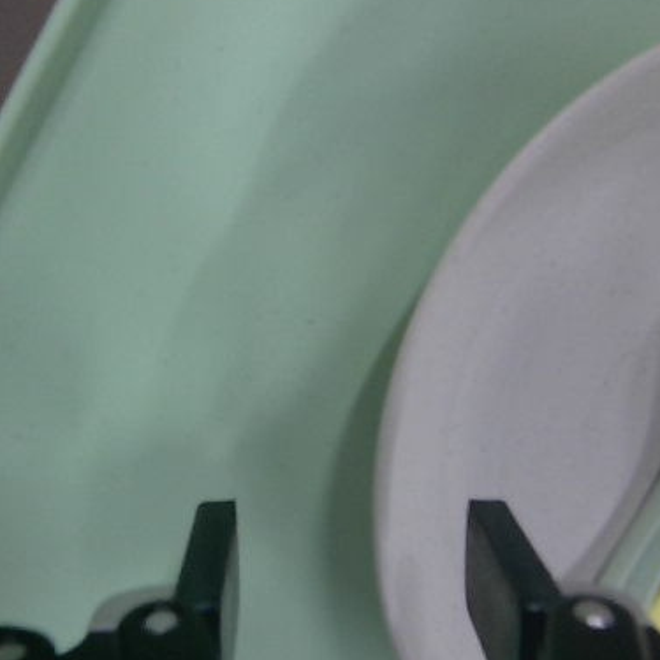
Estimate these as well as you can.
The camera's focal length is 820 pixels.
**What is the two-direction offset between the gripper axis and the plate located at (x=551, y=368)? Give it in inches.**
right by 1.9 in; up by 1.2 in

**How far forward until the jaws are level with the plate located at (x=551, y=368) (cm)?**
4.2 cm

